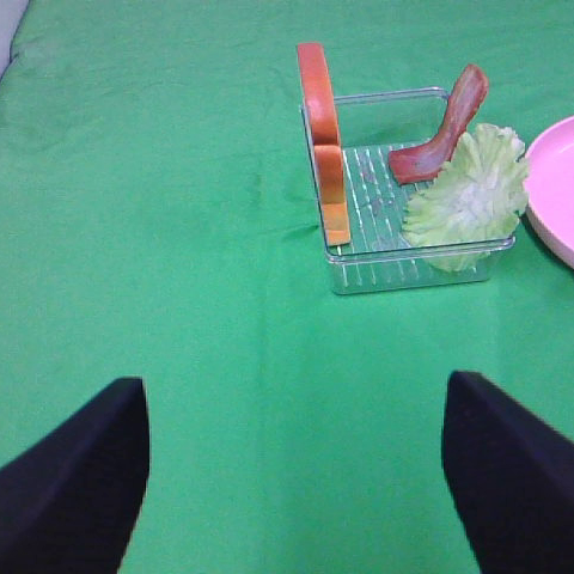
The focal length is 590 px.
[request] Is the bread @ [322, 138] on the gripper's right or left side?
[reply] right
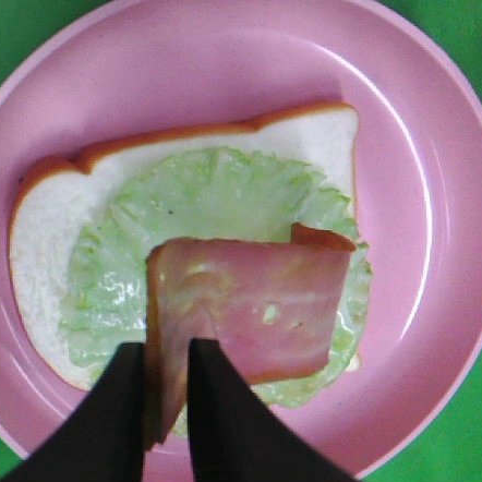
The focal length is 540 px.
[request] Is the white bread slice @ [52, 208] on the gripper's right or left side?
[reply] left
